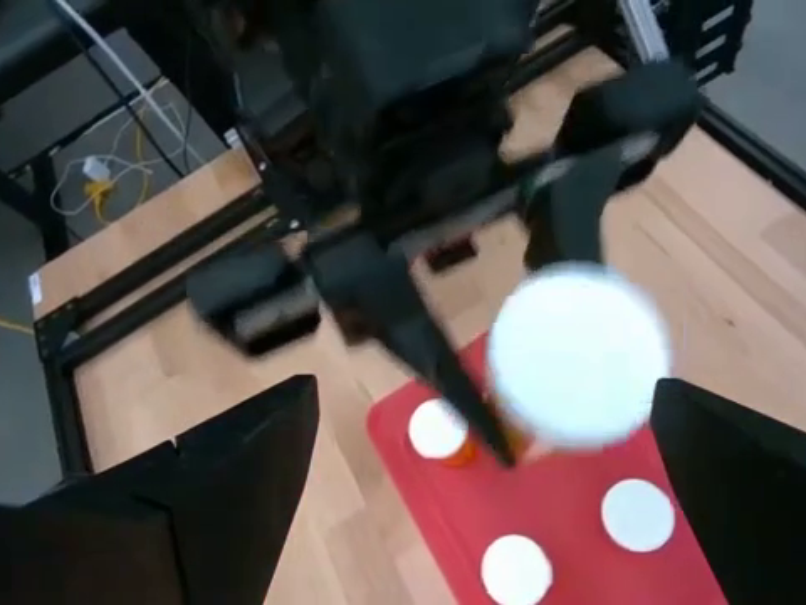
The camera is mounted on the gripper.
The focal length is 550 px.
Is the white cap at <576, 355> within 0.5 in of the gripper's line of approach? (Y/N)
N
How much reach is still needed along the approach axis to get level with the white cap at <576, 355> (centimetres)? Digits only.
3
